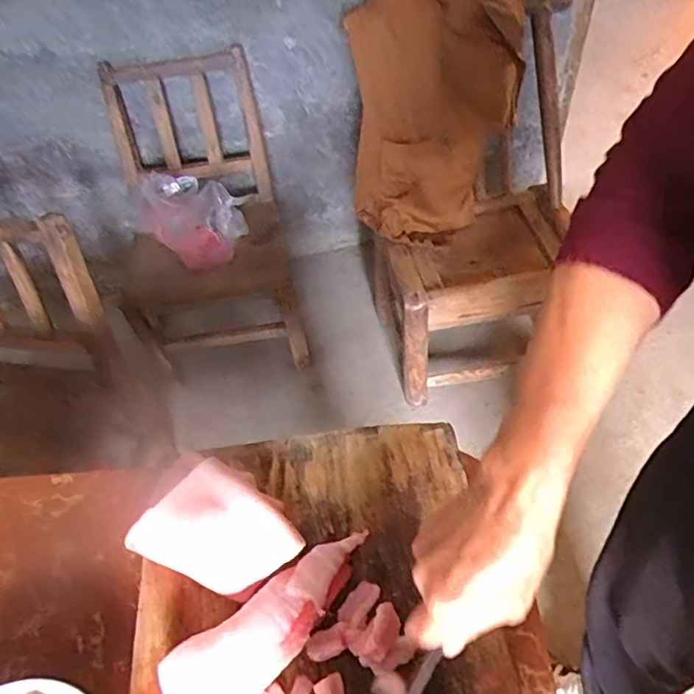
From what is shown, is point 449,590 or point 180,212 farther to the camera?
point 180,212

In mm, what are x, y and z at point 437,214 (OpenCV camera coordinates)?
(176, -258, 1141)

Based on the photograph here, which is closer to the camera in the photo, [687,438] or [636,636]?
[687,438]

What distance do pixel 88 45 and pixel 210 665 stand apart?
41.71 inches

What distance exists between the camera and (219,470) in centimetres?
47.8

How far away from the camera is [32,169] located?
1257mm

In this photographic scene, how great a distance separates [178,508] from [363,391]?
3.210ft

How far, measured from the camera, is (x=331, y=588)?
440 mm

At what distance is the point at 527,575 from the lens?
1.069 ft

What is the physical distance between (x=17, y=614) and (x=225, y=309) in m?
0.782

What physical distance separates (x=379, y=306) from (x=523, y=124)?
0.544 metres

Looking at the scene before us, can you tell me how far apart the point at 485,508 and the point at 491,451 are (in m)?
0.035

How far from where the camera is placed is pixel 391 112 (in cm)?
101.2

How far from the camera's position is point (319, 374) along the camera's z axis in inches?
54.85

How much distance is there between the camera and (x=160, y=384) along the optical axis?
1251 mm

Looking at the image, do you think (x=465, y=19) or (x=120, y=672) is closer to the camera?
(x=120, y=672)

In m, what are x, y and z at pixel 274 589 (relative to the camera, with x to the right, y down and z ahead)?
(-0.053, 0.179, 0.431)

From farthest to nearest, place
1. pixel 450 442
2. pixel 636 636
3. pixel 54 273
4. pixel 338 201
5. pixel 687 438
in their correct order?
pixel 338 201 > pixel 54 273 > pixel 636 636 > pixel 450 442 > pixel 687 438

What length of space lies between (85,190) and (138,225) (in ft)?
0.870

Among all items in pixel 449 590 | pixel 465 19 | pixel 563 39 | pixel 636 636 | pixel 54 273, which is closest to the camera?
pixel 449 590

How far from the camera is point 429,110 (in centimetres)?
104.7

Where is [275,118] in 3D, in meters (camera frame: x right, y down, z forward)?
(-0.153, -0.489, 1.254)

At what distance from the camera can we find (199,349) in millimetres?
1252
